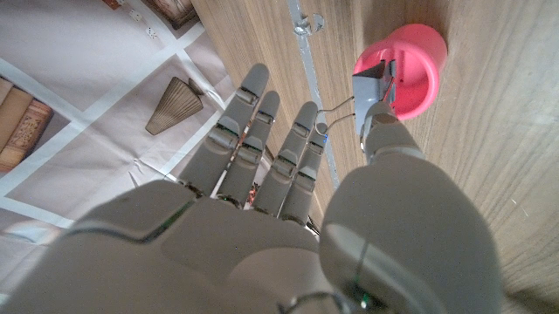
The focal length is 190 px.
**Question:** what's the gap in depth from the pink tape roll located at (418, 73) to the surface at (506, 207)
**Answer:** 3.5 centimeters

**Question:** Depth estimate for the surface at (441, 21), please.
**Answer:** 15.1 centimeters

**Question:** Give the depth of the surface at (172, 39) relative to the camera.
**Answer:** 37.3 centimeters

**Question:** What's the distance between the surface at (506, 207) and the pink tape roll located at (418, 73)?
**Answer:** 17.5 centimeters

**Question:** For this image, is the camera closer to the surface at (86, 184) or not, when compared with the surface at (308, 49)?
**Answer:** nope

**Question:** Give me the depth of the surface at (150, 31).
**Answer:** 34.9 centimeters

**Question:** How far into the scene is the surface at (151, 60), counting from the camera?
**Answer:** 36.7 centimeters

